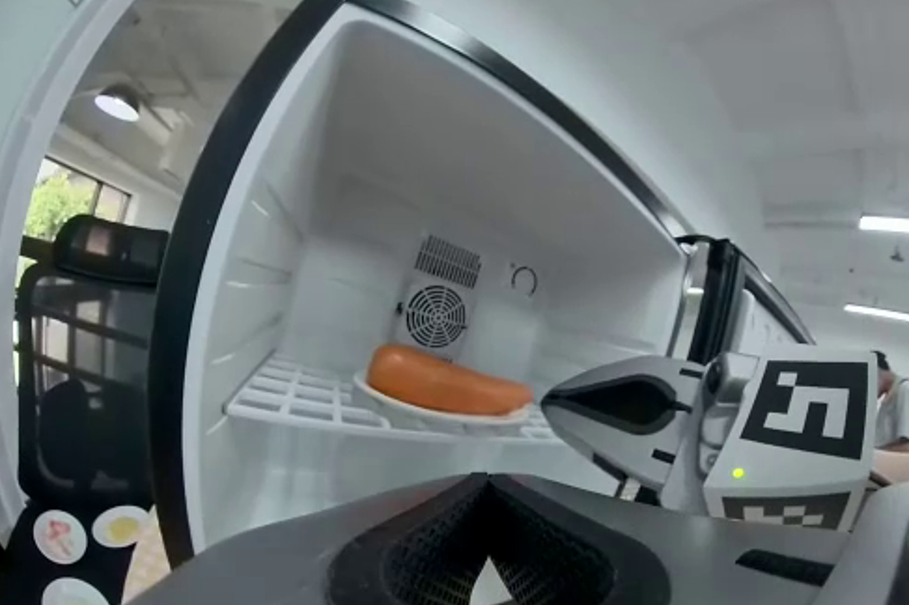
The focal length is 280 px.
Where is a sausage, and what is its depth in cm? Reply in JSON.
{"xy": [409, 376], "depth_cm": 21.9}
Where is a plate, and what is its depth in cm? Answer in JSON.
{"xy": [514, 419], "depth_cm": 25.7}
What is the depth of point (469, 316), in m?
0.381
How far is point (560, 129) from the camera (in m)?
0.163
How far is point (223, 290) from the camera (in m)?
0.101
